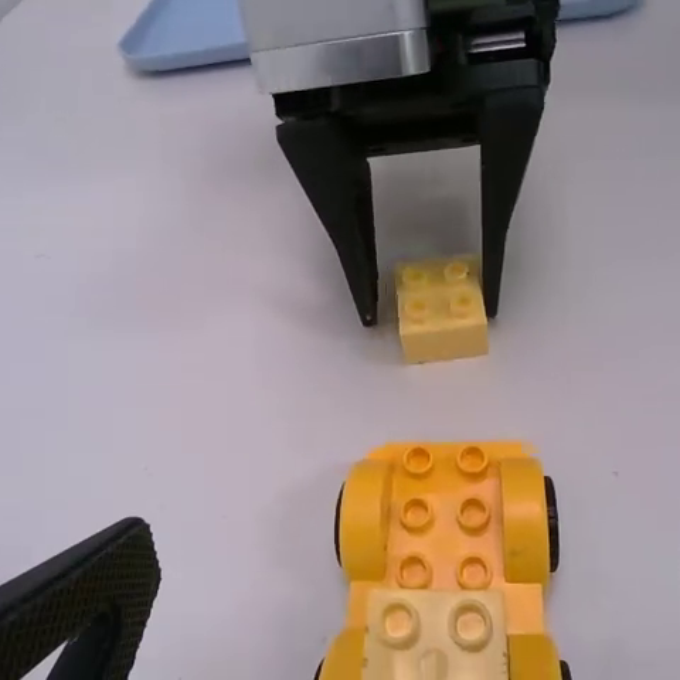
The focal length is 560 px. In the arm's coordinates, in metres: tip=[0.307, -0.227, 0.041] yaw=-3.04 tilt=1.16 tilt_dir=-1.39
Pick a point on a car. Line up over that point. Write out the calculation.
Car: at (446, 541)
Where the gripper would land: (455, 608)
Offset right in the image: about -0.004 m
Offset up in the image: about 0.022 m
Image right, in the arm's axes = (cos(yaw), sin(yaw)) = (cos(-3.04), sin(-3.04)) = (-0.995, -0.101)
Image up, in the arm's axes = (-sin(yaw), cos(yaw)) = (0.101, -0.995)
Move = offset right * image right + offset up * image up = -0.004 * (-0.995, -0.101) + 0.022 * (0.101, -0.995) = (0.006, -0.021) m
Target = tip + move = (0.307, -0.227) + (0.006, -0.021) = (0.313, -0.248) m
Length of the move = sqrt(0.006^2 + (-0.021)^2) = 0.022 m
Already lined up (within 0.02 m)? 0.022 >= 0.02, so no
